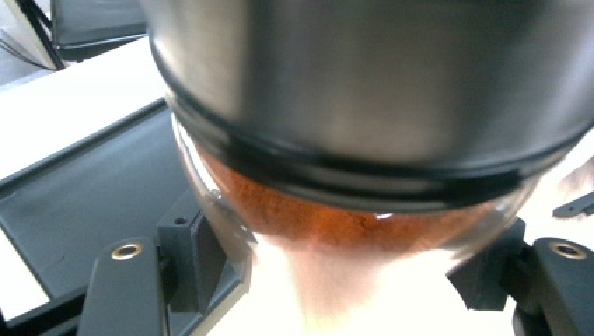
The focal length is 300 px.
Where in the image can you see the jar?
(350, 140)

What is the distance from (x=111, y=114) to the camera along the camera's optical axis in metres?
0.303

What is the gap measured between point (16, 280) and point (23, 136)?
14.5 centimetres

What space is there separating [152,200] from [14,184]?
0.377 feet

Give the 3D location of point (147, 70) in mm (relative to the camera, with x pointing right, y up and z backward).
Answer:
(-172, 113, -351)

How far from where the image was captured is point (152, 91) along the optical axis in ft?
1.077

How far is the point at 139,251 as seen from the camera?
66mm

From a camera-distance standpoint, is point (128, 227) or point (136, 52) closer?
point (128, 227)

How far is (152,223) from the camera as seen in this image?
0.762 feet

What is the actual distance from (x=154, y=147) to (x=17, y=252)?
0.122 metres

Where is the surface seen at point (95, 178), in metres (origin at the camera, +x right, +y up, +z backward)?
(-0.169, -0.009, -0.254)

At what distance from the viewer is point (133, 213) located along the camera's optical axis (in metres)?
0.236

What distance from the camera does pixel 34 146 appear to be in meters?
0.271

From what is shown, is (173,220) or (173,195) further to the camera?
(173,195)

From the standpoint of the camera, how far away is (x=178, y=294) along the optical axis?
0.247 ft

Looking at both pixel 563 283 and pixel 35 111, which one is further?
pixel 35 111

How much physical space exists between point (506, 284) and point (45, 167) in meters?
0.325

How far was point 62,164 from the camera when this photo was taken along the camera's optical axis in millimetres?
261
